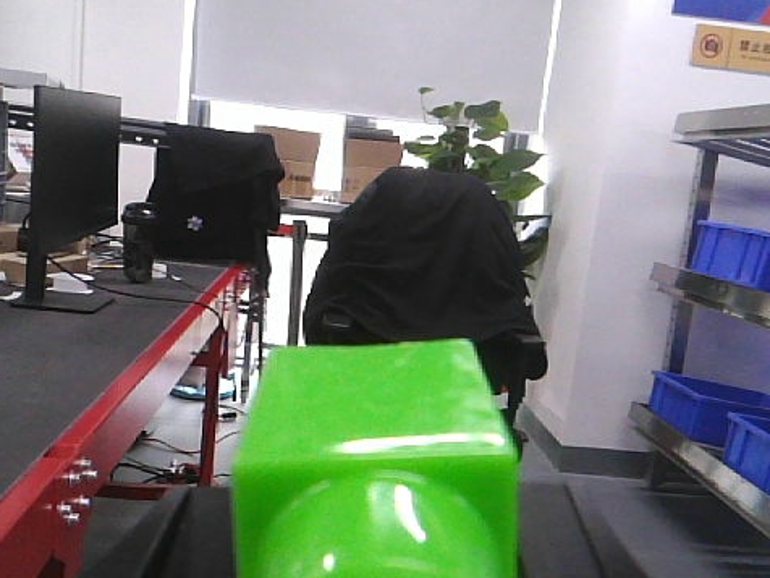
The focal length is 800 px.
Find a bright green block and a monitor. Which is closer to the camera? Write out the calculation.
Bright green block: pixel (374, 507), depth ≈ 8.4 cm
Monitor: pixel (75, 185), depth ≈ 165.2 cm
Depths: 8.4 < 165.2
Closer to the camera: bright green block
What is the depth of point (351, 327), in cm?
224.3
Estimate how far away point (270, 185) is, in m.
2.484
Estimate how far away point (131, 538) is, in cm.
10.0
